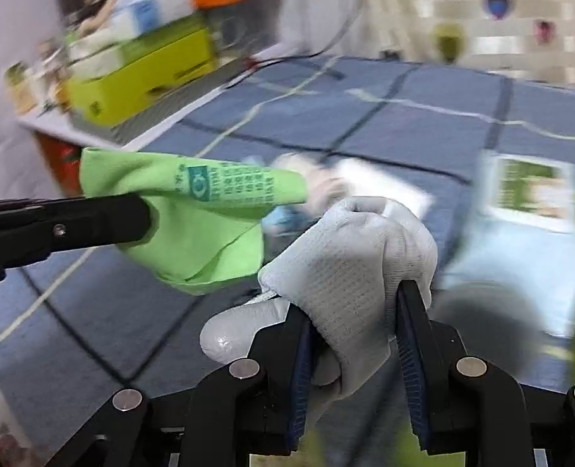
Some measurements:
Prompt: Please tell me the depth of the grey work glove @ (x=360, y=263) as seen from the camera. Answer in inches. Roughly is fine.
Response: 4 in

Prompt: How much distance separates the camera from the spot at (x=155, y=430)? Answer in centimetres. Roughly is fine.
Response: 7 cm

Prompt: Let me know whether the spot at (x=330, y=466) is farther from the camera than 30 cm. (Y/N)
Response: N

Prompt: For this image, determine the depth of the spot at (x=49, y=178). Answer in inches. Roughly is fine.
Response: 43 in

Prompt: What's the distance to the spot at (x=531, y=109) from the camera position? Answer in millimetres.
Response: 440 mm

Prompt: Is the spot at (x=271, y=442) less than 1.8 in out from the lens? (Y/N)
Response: N

